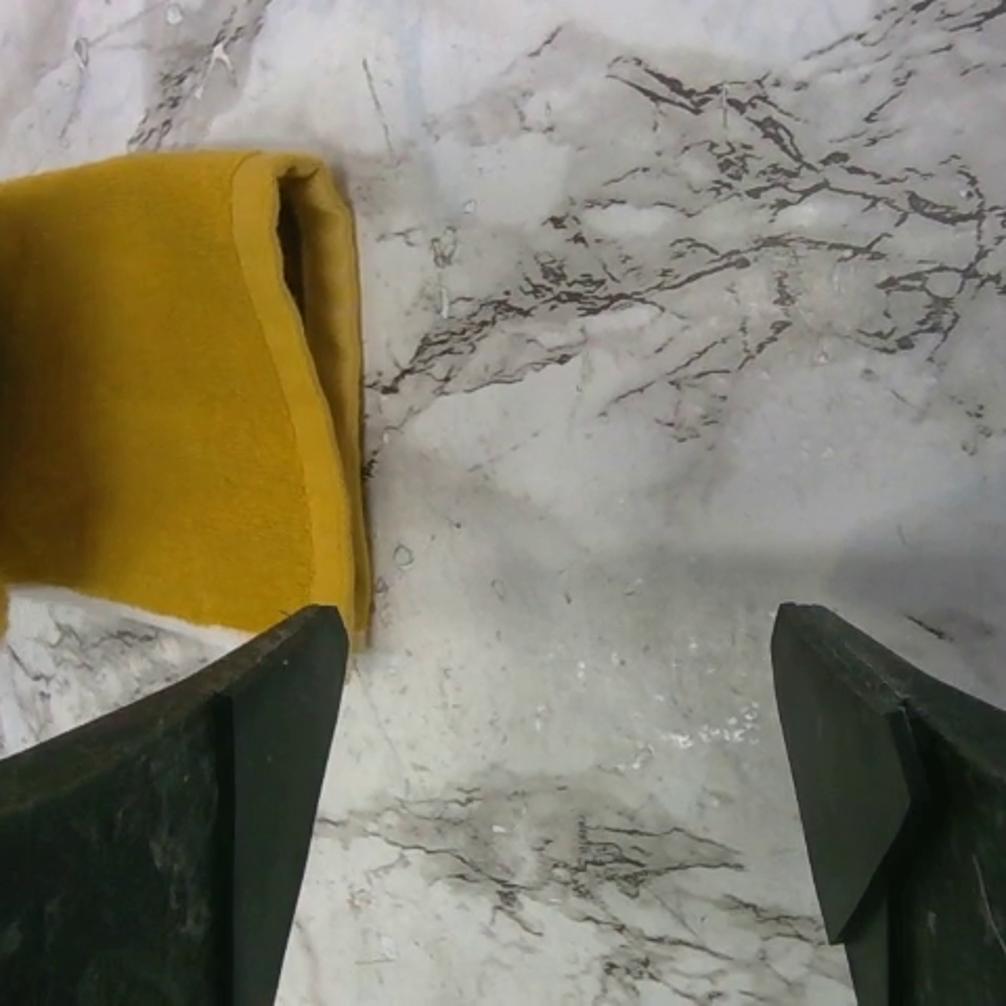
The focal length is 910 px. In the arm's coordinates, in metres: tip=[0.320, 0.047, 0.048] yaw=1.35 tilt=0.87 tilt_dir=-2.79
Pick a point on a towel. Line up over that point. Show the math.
Towel: at (36, 361)
Where the gripper would land: (664, 575)
Offset right in the image ≈ -0.181 m
Offset up in the image ≈ 0.041 m
Image right, in the arm's axes = (cos(yaw), sin(yaw)) = (cos(1.35), sin(1.35)) = (0.219, 0.976)
Image up, in the arm's axes = (-sin(yaw), cos(yaw)) = (-0.976, 0.219)
Move = offset right × image right + offset up × image up = -0.181 × (0.219, 0.976) + 0.041 × (-0.976, 0.219) = (-0.080, -0.168) m
Goal = tip + move = (0.320, 0.047) + (-0.080, -0.168) = (0.240, -0.121) m
Length of the move = √((-0.080)² + (-0.168)²) = 0.186 m
Already lined up (within 0.02 m)? 0.186 ≥ 0.02, so no
